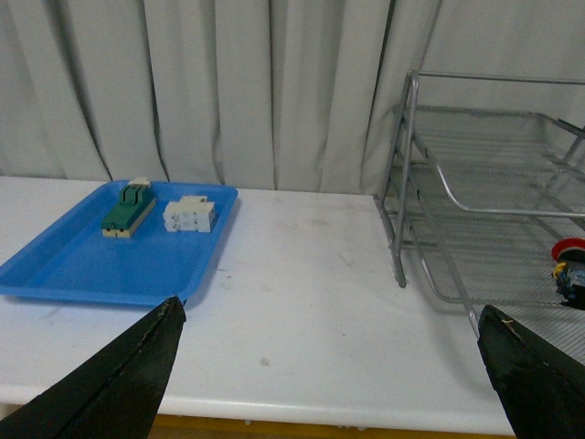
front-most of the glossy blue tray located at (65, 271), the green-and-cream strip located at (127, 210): glossy blue tray
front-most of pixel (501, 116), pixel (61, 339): pixel (61, 339)
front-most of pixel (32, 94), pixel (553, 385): pixel (553, 385)
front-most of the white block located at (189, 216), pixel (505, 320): pixel (505, 320)
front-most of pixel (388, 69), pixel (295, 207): pixel (388, 69)
